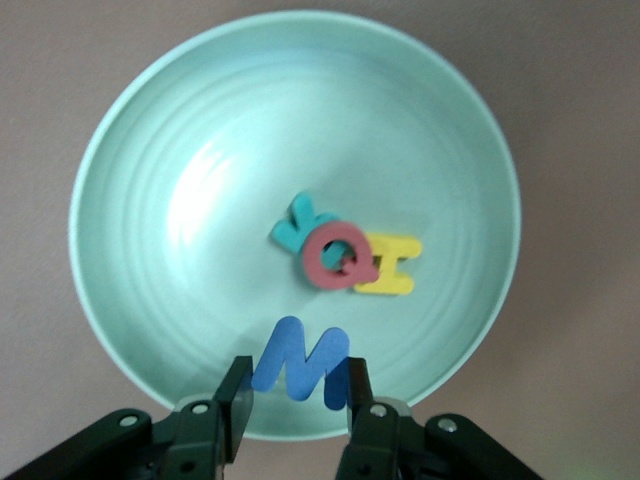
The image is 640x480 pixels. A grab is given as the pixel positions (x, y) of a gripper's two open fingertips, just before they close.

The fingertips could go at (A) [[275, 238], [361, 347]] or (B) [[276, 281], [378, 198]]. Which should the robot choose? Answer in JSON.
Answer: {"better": "B", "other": "slips"}

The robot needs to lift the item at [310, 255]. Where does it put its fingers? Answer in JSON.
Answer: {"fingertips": [[287, 279], [370, 204]]}

